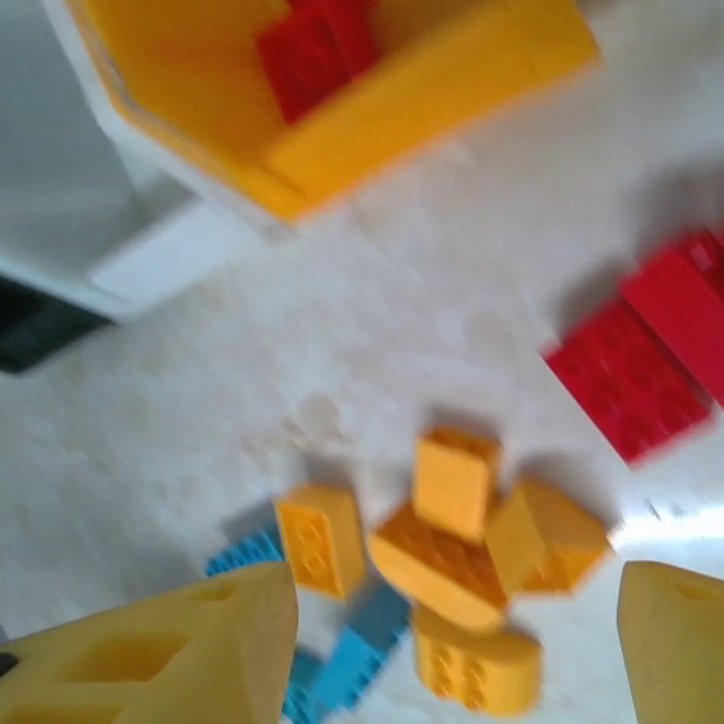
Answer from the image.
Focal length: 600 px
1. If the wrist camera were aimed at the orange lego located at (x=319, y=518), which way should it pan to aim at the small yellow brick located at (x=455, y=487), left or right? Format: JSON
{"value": "right"}
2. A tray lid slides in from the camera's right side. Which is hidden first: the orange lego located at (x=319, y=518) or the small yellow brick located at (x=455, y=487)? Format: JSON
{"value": "the small yellow brick"}
